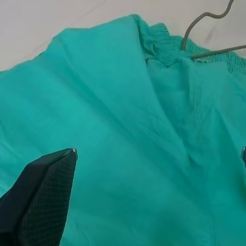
the point at (x=134, y=170) distance from lens: 18.4 centimetres
depth to the point at (x=235, y=68): 28.9 centimetres
camera range to the point at (x=147, y=117): 21.6 centimetres
the point at (x=6, y=162) range from camera: 21.5 centimetres
distance camera to the point at (x=243, y=125): 22.0 centimetres
the point at (x=150, y=129) → the point at (x=189, y=107) length: 4.7 centimetres
the point at (x=189, y=107) camera range: 22.6 centimetres
